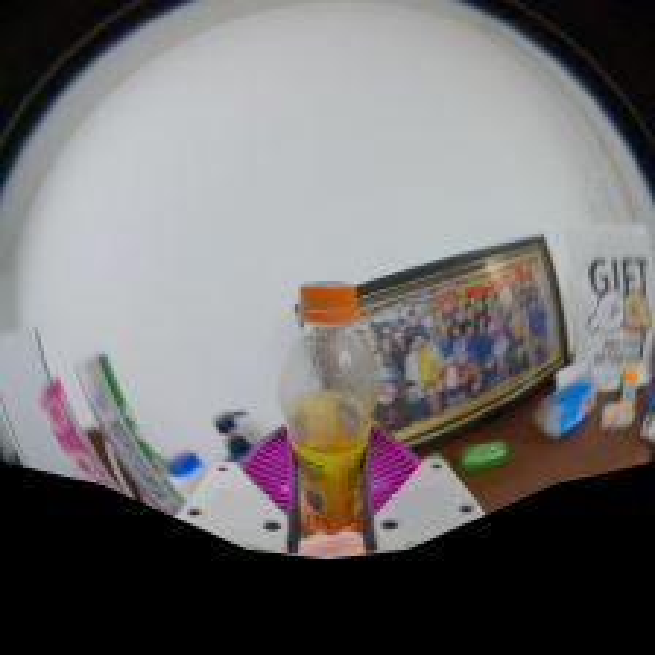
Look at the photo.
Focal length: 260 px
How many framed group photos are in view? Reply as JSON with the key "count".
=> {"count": 1}
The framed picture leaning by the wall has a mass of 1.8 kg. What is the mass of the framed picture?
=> The framed picture has a mass of 1.8 kg.
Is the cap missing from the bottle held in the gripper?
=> No, it's on.
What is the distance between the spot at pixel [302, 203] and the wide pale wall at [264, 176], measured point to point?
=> about 11.1 cm
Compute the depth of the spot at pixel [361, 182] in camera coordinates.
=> about 47.8 cm
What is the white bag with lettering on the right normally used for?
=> It is normally used for carrying or presenting a gift.
